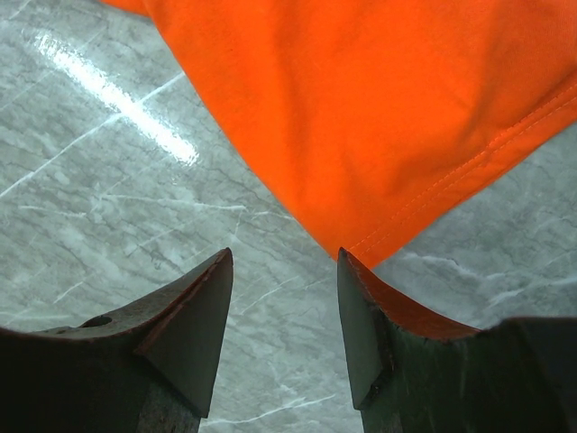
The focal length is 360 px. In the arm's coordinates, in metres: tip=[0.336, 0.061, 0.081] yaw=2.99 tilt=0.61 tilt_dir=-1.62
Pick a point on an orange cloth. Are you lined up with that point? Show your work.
Orange cloth: at (373, 112)
Where the gripper would land if it went straight down: (295, 218)
Error right in the image ~ 0.042 m
Error up in the image ~ 0.060 m
Image right, in the arm's axes = (cos(yaw), sin(yaw)) = (cos(2.99), sin(2.99)) = (-0.989, 0.151)
Image up, in the arm's axes = (-sin(yaw), cos(yaw)) = (-0.151, -0.989)
Move = error right * image right + error up * image up = 0.042 * (-0.989, 0.151) + 0.060 * (-0.151, -0.989) = (-0.051, -0.053) m
Goal = tip + move = (0.336, 0.061) + (-0.051, -0.053) = (0.285, 0.008) m
Length of the move = sqrt((-0.051)**2 + (-0.053)**2) = 0.074 m
Lined up (within 0.02 m)? 0.074 >= 0.02, so no
